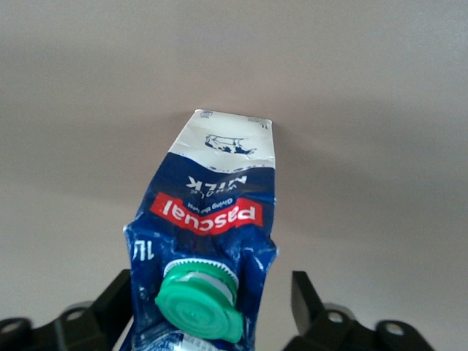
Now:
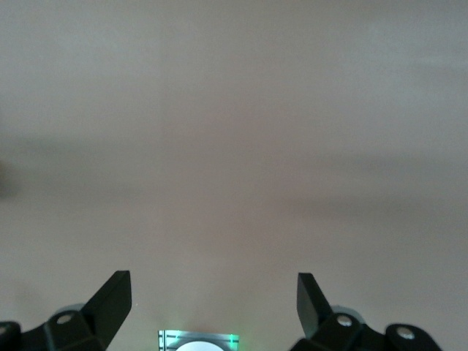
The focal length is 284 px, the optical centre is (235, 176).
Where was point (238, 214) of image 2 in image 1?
[290, 252]
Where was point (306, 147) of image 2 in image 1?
[447, 160]
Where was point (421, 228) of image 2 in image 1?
out of view
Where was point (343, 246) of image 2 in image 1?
[445, 315]
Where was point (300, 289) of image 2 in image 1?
on the gripper
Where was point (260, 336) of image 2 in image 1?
out of view
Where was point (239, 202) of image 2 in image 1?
[297, 236]
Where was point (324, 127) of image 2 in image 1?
out of view
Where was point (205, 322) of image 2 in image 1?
out of view
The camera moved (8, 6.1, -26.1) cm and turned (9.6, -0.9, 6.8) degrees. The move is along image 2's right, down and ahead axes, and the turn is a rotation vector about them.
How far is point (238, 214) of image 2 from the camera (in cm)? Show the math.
Match in image 1: (290, 252)
Lens distortion: small
Without the rotation = (290, 252) rotated by (-9.6, 0.9, -6.8) degrees = (310, 298)
Shift in y = 298 - 214 = 84 px
Pixels from centre = 298 - 176 = 122 px
Depth = (focal length × move down - pixels from centre × move ahead) / shift = (284 × 6.1 - 122 × (-26.1)) / 84 = (1732.4 - (-3184.2)) / 84 = 4916.6 / 84 = 58.5 cm
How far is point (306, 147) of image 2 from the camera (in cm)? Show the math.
Match in image 1: (447, 160)
Lens distortion: small
Without the rotation = (447, 160) rotated by (-9.6, 0.9, -6.8) degrees = (453, 182)
Shift in x = 453 - 306 = 147 px
Pixels from centre = 453 - 235 = 218 px
Depth = (focal length × move right - pixels from centre × move ahead) / shift = (284 × 8 - 218 × (-26.1)) / 147 = (2272 - (-5689.8)) / 147 = 7961.8 / 147 = 54.2 cm
